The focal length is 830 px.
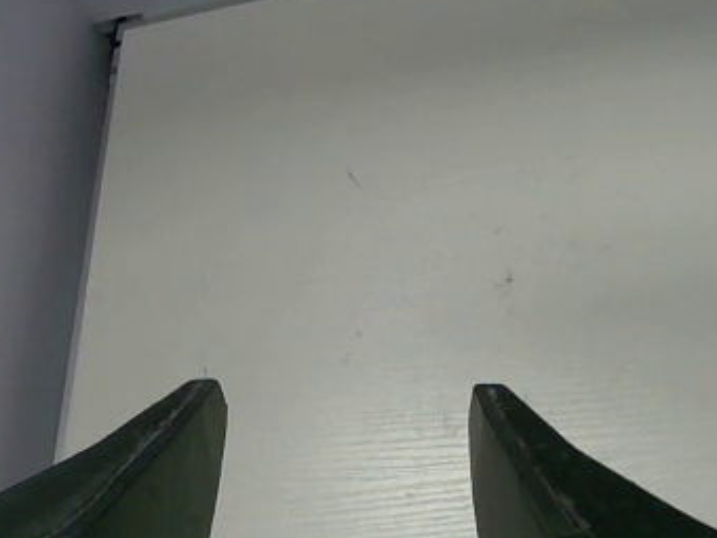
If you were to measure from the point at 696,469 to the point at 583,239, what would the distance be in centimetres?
14.9

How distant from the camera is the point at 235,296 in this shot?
53.7cm

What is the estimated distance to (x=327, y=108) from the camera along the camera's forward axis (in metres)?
0.597

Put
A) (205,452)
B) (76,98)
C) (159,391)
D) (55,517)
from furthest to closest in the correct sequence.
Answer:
(76,98), (159,391), (205,452), (55,517)

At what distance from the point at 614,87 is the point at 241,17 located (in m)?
0.303

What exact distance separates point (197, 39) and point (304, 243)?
0.756 feet

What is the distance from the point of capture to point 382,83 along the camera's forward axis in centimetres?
59.6

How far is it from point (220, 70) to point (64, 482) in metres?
0.582

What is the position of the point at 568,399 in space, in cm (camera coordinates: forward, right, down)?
(44.6, 11.5, 7.2)

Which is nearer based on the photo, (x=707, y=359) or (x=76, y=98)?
(x=707, y=359)

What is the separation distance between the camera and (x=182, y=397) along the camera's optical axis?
13.3cm

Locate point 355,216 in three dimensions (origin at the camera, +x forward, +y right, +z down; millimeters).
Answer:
(544, -2, -34)

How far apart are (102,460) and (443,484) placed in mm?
360

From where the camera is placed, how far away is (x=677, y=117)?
51.8 cm

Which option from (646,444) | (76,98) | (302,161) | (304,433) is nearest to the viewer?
(646,444)

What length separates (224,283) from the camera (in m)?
0.544

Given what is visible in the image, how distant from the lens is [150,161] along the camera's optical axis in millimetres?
616

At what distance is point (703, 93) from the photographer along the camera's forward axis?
52.1cm

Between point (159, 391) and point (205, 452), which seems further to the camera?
point (159, 391)

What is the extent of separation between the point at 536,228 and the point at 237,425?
0.216 meters

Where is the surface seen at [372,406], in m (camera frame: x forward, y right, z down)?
(0.474, 0.008, 0.079)

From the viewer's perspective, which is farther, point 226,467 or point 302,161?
point 302,161

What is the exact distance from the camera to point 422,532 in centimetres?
43.1
